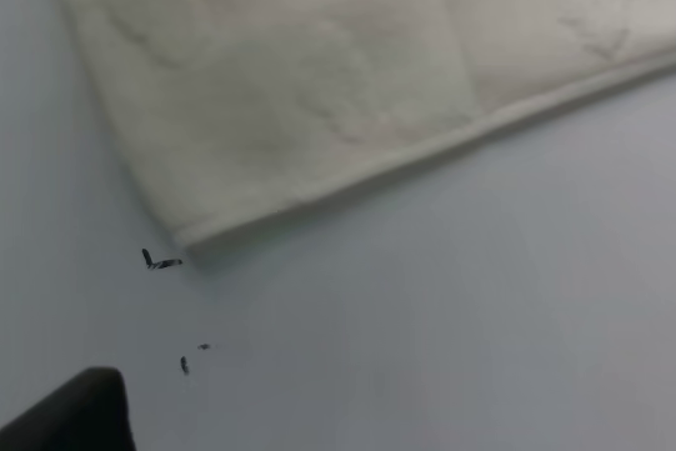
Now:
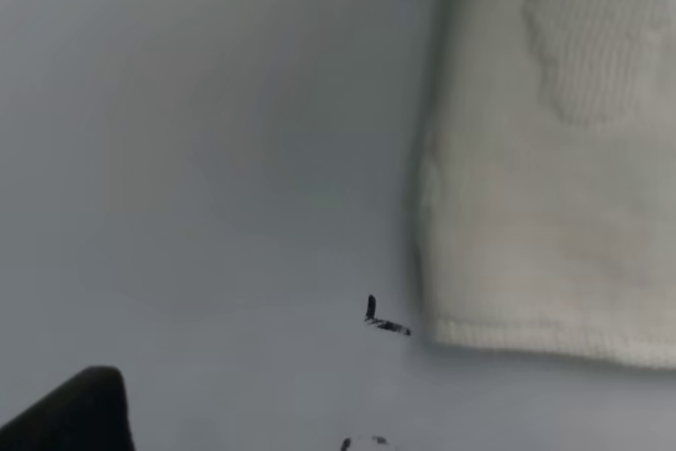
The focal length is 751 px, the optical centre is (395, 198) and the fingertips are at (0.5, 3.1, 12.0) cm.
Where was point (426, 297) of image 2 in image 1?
[163, 226]
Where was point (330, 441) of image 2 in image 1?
[169, 365]
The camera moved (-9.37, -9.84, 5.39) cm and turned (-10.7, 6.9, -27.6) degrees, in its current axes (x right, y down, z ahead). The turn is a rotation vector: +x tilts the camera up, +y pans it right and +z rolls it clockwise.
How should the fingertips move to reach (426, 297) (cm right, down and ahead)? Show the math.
Match in image 1: (163, 226)
Lens distortion: small
With the camera's turn undone = (163, 226) rotated by (10.7, -6.9, 27.6) degrees = (105, -54)
Parallax in y = -54 - 297 = -351 px
Pixels from centre = -54 - 198 = -252 px
Depth = (focal length * move down - pixels from centre * move ahead) / parallax = (751 * (-9.84) - (-252) * 5.39) / (-351) = (-7389.84 - (-1358.28)) / (-351) = -6031.56 / (-351) = 17.2 cm
Right of the camera = (x - centre x) * depth / focal length = (426 - 395) * 17.2 / 751 = 0.7 cm
Down from the camera = (y - centre y) * depth / focal length = (297 - 198) * 17.2 / 751 = 2.3 cm
Offset = (right, down, depth) - fingertips = (0.7, 2.3, 17.2) - (0.5, 3.1, 12.0) = (0.2, -0.8, 5.2) cm
Would the fingertips close on that exact spot? no
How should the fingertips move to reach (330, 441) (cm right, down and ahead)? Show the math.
Match in image 1: (169, 365)
Lens distortion: small
With the camera's turn undone = (169, 365) rotated by (10.7, -6.9, 27.6) degrees = (51, 82)
Parallax in y = 82 - 441 = -359 px
Pixels from centre = 82 - 198 = -116 px
Depth = (focal length * move down - pixels from centre * move ahead) / parallax = (751 * (-9.84) - (-116) * 5.39) / (-359) = (-7389.84 - (-625.24)) / (-359) = -6764.6 / (-359) = 18.8 cm
Right of the camera = (x - centre x) * depth / focal length = (330 - 395) * 18.8 / 751 = -1.6 cm
Down from the camera = (y - centre y) * depth / focal length = (441 - 198) * 18.8 / 751 = 6.1 cm
Offset = (right, down, depth) - fingertips = (-1.6, 6.1, 18.8) - (0.5, 3.1, 12.0) = (-2.1, 3.0, 6.8) cm
Would the fingertips close on that exact spot? no
